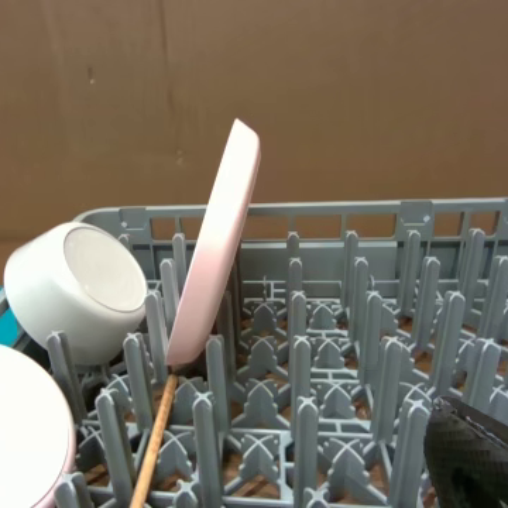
**Question:** In gripper-forward terms, how far away is the chopstick seen at (155, 438) from the tips?
Options: 375 millimetres | 91 millimetres | 146 millimetres | 234 millimetres
**Answer:** 146 millimetres

**Question:** In gripper-forward terms, how far away is the plate seen at (223, 233) from the tips?
Options: 304 millimetres | 170 millimetres | 95 millimetres
**Answer:** 170 millimetres

**Question:** Work out how far left or right the chopstick seen at (155, 438) is from the claw.
Options: right by 32 millimetres | left by 32 millimetres
**Answer:** left by 32 millimetres

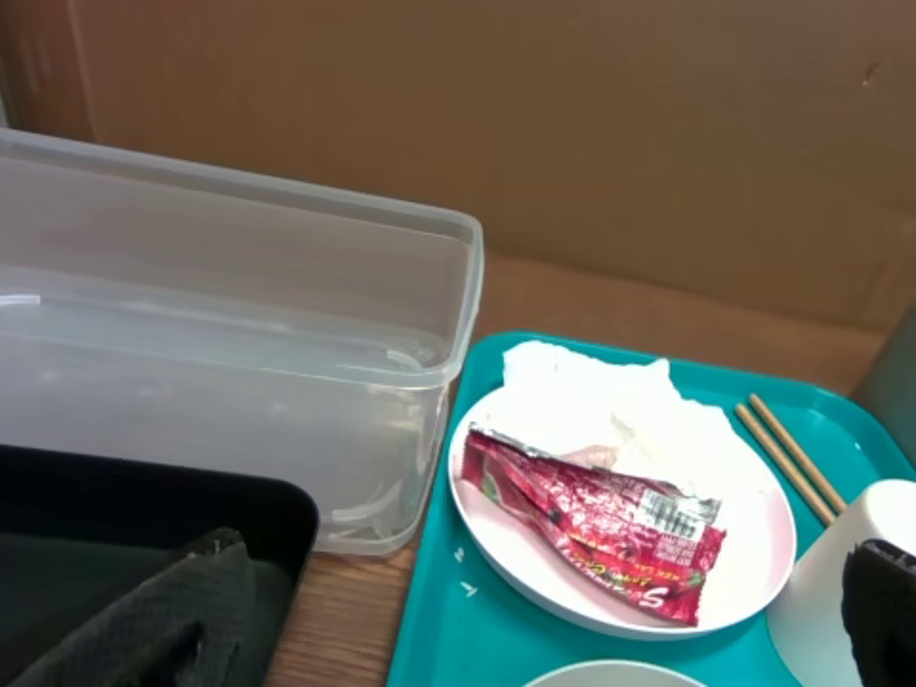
**Question:** In gripper-forward terms, how far away is the large white round plate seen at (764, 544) from the tips?
Options: 652 millimetres | 339 millimetres | 1254 millimetres | 176 millimetres
**Answer:** 176 millimetres

**Question:** In gripper-forward terms, how far away is the crumpled white paper napkin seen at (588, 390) from the tips?
Options: 162 millimetres | 253 millimetres
**Answer:** 253 millimetres

**Question:** Work out how far left or right the large white round plate is from the claw.
Options: left by 112 millimetres | right by 112 millimetres
**Answer:** right by 112 millimetres

